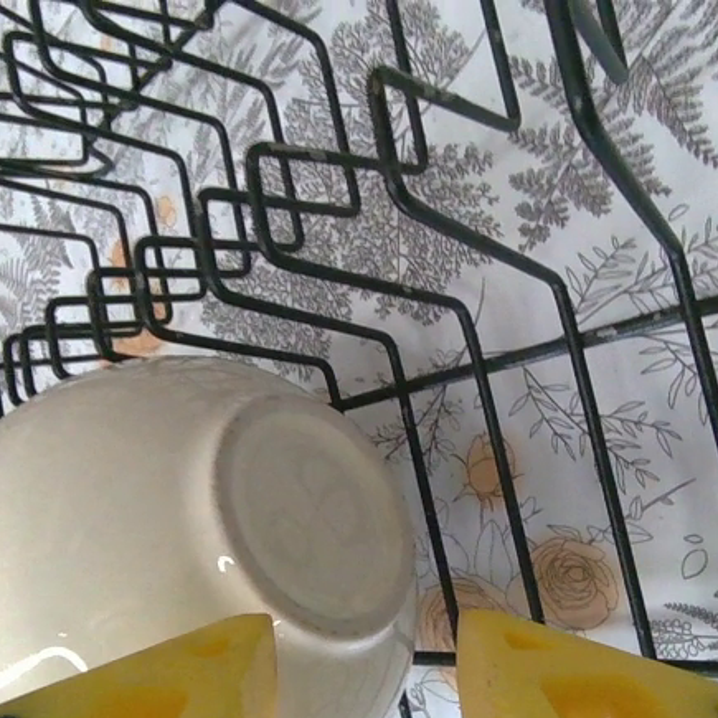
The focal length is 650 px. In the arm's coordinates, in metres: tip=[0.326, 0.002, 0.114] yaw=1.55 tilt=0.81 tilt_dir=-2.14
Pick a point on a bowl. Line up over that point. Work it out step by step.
Bowl: pixel (157, 499)
Going straight down, the gripper lands at: (620, 512)
Gap right in the picture ≈ -0.040 m
Gap up in the picture ≈ 0.017 m
Picture right, in the arm's axes = (cos(yaw), sin(yaw)) = (cos(1.55), sin(1.55)) = (0.021, 1.000)
Picture up, in the arm's axes = (-sin(yaw), cos(yaw)) = (-1.000, 0.021)
Move = gap right * picture right + gap up * picture up = -0.040 * (0.021, 1.000) + 0.017 * (-1.000, 0.021) = (-0.018, -0.040) m
Target = tip + move = (0.326, 0.002) + (-0.018, -0.040) = (0.308, -0.038) m
Distance to move = sqrt((-0.018)^2 + (-0.040)^2) = 0.044 m
Lined up to begin with (within 0.02 m)? 0.044 >= 0.02, so no
